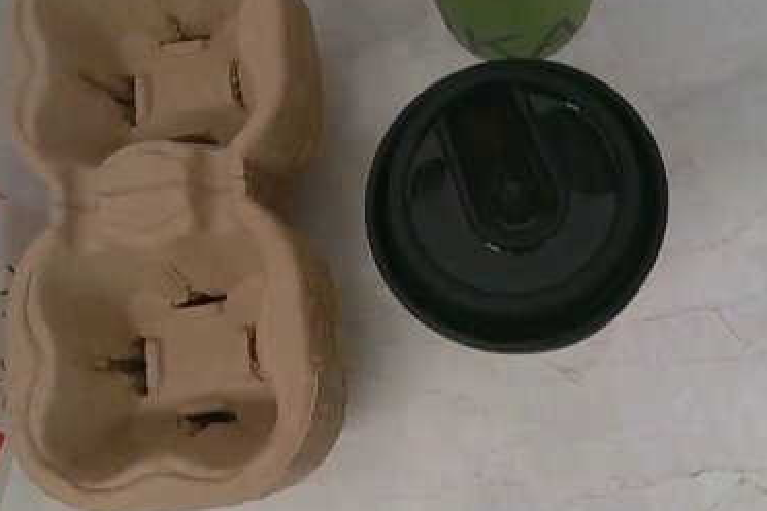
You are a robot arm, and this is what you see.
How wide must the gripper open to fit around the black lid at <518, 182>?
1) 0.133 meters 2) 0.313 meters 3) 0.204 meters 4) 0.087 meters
4
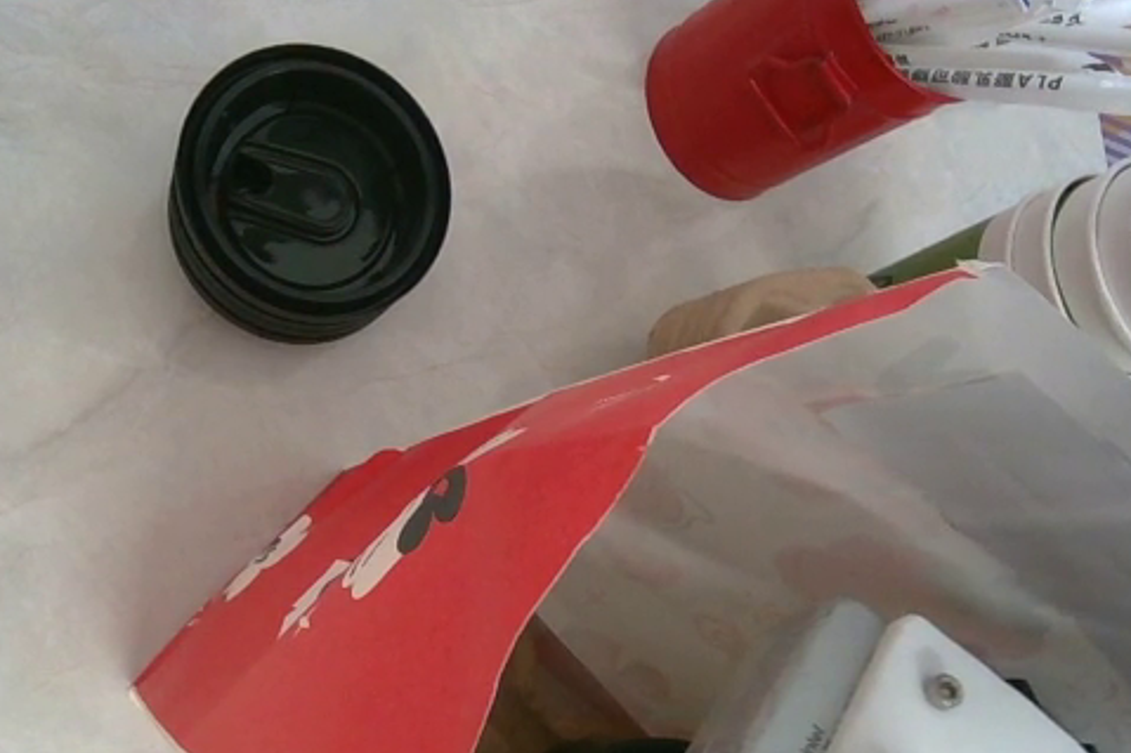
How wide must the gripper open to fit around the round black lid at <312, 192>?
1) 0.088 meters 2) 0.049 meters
1
